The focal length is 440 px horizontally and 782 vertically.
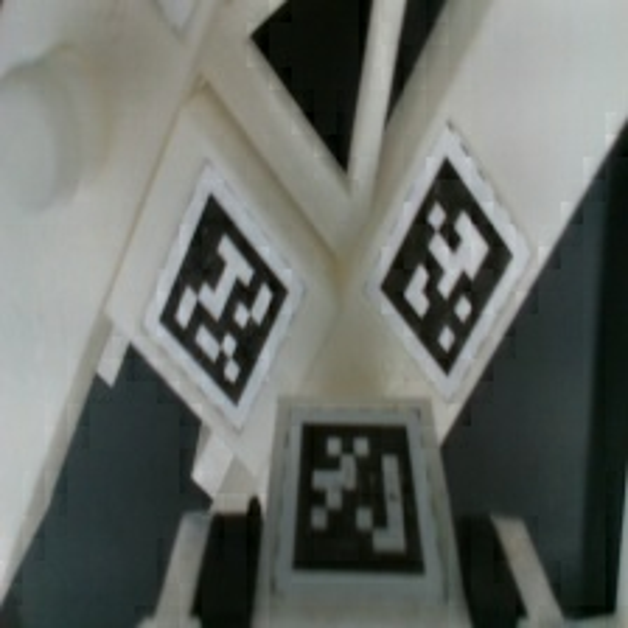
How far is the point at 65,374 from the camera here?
9.9 cm

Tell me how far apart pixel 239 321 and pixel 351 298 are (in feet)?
0.083

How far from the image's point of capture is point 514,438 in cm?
21.8

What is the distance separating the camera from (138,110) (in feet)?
0.296

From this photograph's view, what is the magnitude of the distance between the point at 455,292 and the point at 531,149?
23 mm

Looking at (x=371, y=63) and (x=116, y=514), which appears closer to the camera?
(x=371, y=63)

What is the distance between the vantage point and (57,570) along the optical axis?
231 mm

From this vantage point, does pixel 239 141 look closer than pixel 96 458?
Yes

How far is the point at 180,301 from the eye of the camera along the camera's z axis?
9.8 cm

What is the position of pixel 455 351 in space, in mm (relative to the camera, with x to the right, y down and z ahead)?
(32, 6, 102)

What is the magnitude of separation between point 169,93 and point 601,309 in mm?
198

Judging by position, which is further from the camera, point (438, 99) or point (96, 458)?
point (96, 458)

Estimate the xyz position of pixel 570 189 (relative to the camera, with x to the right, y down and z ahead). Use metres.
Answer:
(0.055, -0.015, 0.097)

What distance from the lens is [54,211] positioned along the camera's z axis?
0.302 feet

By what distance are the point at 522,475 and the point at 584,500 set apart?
0.113ft

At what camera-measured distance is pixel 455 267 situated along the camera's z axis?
98 mm

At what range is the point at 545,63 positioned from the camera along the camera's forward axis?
0.300ft

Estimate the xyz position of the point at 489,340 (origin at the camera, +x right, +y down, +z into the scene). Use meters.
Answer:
(0.039, 0.004, 0.102)

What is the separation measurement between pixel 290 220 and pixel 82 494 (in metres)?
0.178

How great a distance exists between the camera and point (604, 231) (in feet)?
0.644

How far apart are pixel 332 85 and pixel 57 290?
0.385 feet
